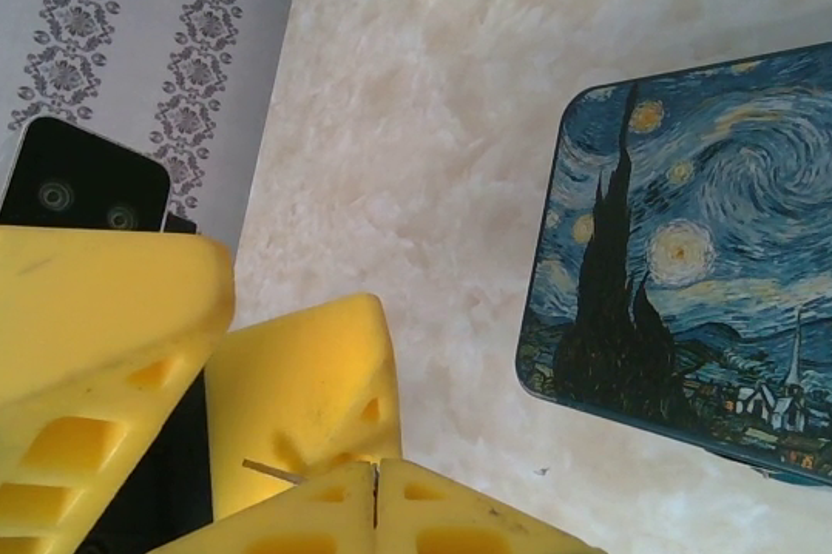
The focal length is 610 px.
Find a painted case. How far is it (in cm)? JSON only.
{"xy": [698, 304], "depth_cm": 19.7}
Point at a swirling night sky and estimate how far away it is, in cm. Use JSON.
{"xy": [749, 196], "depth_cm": 19.1}
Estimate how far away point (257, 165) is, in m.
0.68
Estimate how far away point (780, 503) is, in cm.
23.0
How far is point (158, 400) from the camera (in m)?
0.09
